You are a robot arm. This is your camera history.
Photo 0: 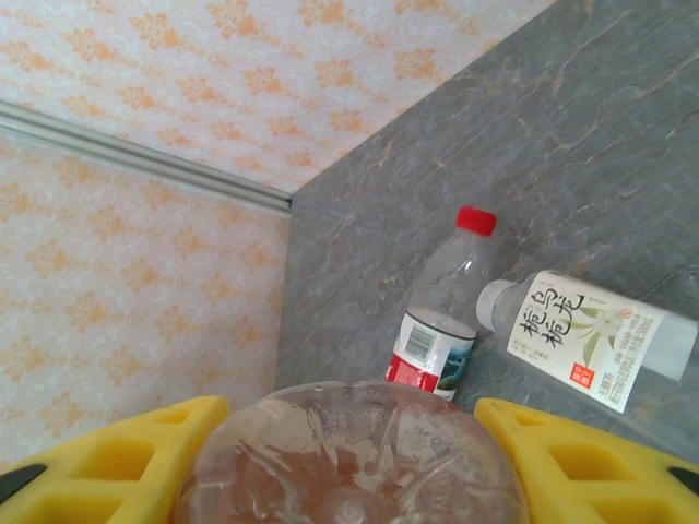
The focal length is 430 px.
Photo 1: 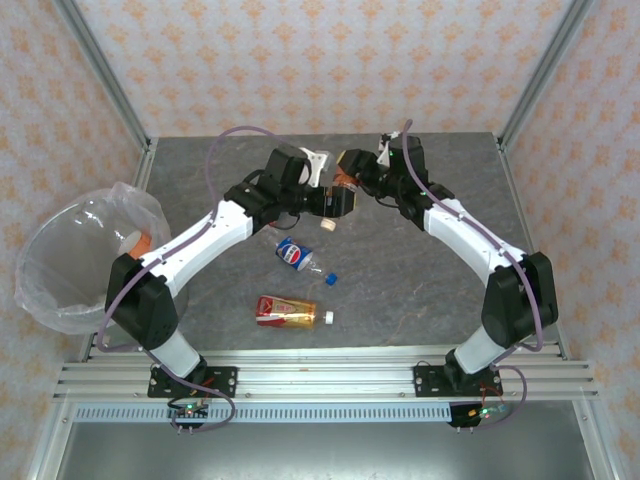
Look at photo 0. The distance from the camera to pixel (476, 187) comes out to 410 millimetres.
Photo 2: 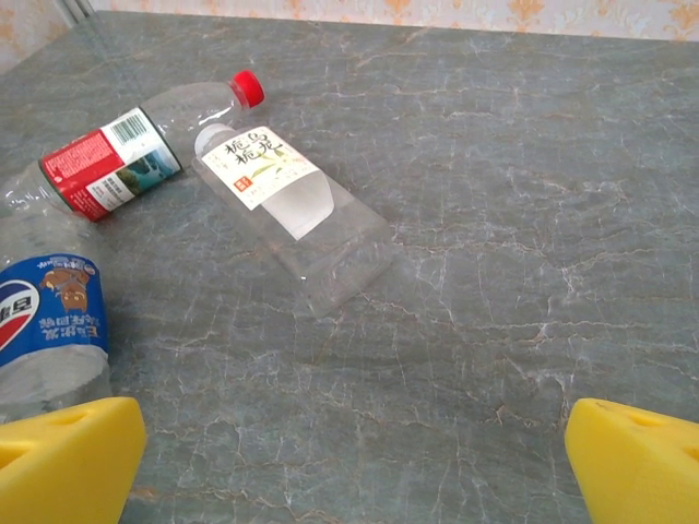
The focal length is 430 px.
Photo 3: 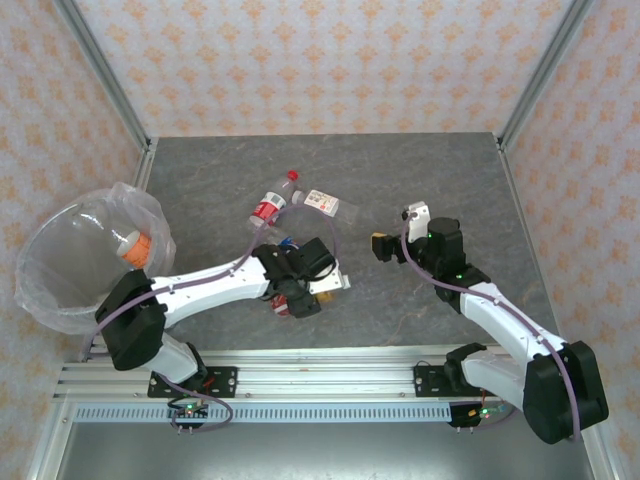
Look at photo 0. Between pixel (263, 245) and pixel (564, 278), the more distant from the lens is pixel (263, 245).
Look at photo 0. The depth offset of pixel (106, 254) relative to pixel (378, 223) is 124 millimetres.
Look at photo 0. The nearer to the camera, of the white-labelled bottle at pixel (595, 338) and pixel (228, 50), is the white-labelled bottle at pixel (595, 338).
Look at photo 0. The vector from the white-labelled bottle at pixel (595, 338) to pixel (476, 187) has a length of 206 millimetres.
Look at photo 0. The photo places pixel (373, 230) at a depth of 545 millimetres.
